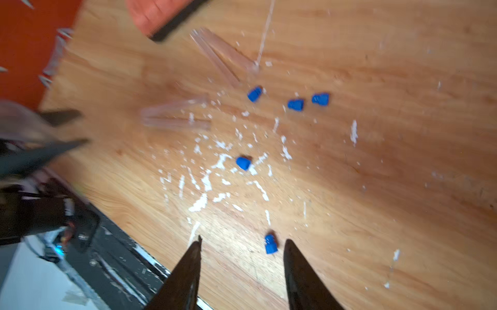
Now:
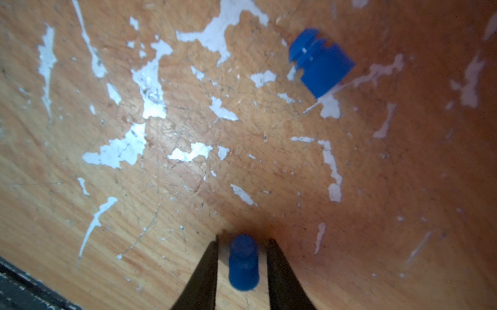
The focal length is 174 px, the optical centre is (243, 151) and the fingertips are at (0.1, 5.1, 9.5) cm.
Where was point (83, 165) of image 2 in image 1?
[189, 212]
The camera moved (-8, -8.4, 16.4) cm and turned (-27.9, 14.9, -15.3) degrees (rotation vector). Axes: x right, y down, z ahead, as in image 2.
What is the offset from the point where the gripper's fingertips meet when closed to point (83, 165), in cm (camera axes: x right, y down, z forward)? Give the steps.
Match in image 1: (189, 212)
Lens distortion: small, but non-square pixels can throw off triangulation
Depth ≈ 9.1 cm
Right of the camera = (x - centre x) * depth / focal length = (83 - 243) * 9.1 / 174 = -8.4 cm
Down from the camera = (y - centre y) * depth / focal length = (165 - 151) * 9.1 / 174 = 0.7 cm
From the fingertips = (right, down, depth) - fingertips = (-8.4, 0.7, 9.1) - (0.1, 5.1, 9.5) = (-8.5, -4.4, -0.4) cm
Would the fingertips close on that exact spot? no
